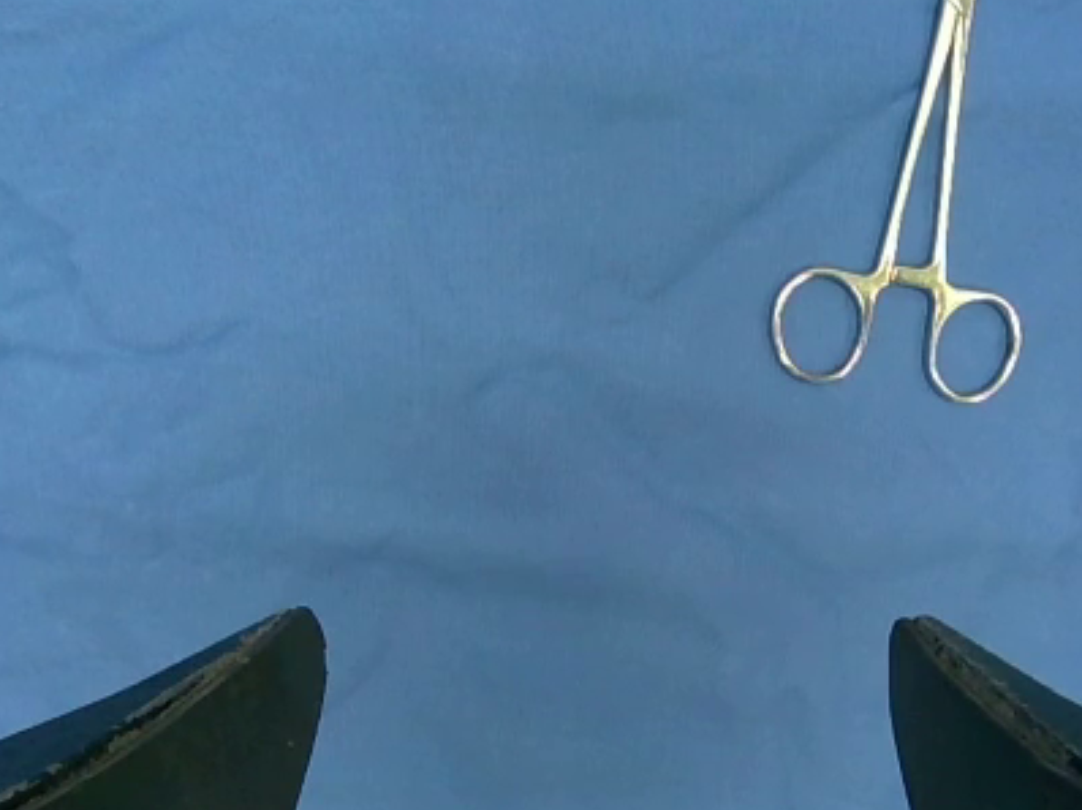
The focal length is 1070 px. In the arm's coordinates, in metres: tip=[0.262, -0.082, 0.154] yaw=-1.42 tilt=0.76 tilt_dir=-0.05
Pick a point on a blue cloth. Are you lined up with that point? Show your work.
Blue cloth: pixel (308, 226)
Where the gripper would land, going straight down: (533, 503)
Error right in the image ~ -0.055 m
Error up in the image ~ 0.070 m
Image right, in the arm's axes = (cos(yaw), sin(yaw)) = (cos(-1.42), sin(-1.42)) = (0.150, -0.989)
Image up, in the arm's axes = (-sin(yaw), cos(yaw)) = (0.989, 0.150)
Move = error right * image right + error up * image up = -0.055 * (0.150, -0.989) + 0.070 * (0.989, 0.150) = (0.061, 0.065) m
Goal = tip + move = (0.262, -0.082) + (0.061, 0.065) = (0.323, -0.017) m
Length of the move = sqrt(0.061**2 + 0.065**2) = 0.089 m
Lined up (within 0.02 m)? 0.089 >= 0.02, so no
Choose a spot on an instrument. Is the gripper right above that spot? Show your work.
Instrument: pixel (950, 50)
Where the gripper would land, going straight down: (533, 503)
Error right in the image ~ 0.108 m
Error up in the image ~ 0.120 m
Image right, in the arm's axes = (cos(yaw), sin(yaw)) = (cos(-1.42), sin(-1.42)) = (0.150, -0.989)
Image up, in the arm's axes = (-sin(yaw), cos(yaw)) = (0.989, 0.150)
Move = error right * image right + error up * image up = 0.108 * (0.150, -0.989) + 0.120 * (0.989, 0.150) = (0.135, -0.089) m
Goal = tip + move = (0.262, -0.082) + (0.135, -0.089) = (0.397, -0.171) m
Length of the move = sqrt(0.135**2 + (-0.089)**2) = 0.162 m
Lined up (within 0.02 m)? 0.162 >= 0.02, so no
